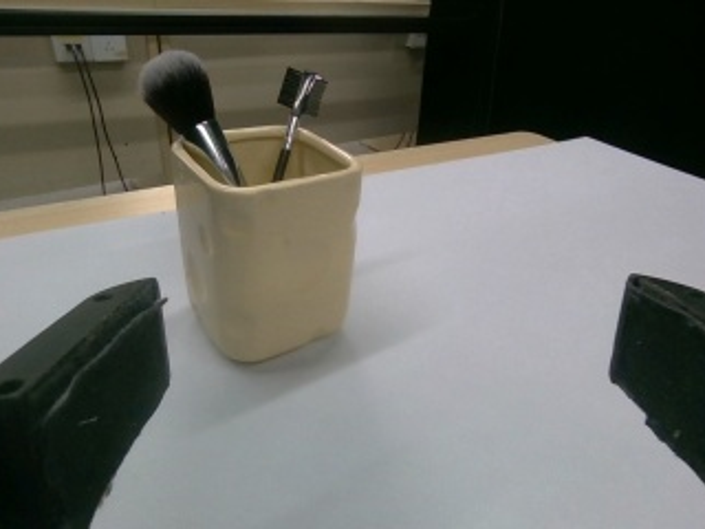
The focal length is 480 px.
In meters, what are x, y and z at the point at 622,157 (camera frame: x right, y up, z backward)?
(0.353, 0.140, -0.631)

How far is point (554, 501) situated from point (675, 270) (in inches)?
10.94

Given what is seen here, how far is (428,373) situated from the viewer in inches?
10.94

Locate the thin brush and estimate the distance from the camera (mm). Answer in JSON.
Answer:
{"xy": [300, 104], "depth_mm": 278}

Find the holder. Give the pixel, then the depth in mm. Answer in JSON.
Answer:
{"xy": [267, 245], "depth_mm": 224}

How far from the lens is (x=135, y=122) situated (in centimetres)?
135.8

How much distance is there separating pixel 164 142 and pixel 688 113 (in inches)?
53.21

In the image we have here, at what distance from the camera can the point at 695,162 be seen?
3.362ft

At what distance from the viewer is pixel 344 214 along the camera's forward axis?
0.802ft

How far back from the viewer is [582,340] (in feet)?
1.036

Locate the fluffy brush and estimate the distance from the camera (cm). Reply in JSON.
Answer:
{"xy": [183, 104], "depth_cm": 23.3}

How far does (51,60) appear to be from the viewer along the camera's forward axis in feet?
3.852

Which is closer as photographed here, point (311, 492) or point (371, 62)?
point (311, 492)

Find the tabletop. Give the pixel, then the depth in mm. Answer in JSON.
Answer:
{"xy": [492, 364], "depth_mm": 290}

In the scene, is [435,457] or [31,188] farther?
[31,188]

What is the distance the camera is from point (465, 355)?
294mm

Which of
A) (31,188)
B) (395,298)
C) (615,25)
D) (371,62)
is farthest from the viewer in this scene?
(371,62)

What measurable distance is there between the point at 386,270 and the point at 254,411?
0.522 feet

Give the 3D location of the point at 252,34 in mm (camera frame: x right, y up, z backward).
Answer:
(-228, 521, -1073)

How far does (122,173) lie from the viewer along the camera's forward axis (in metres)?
1.409

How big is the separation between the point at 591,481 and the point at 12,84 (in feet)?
4.710
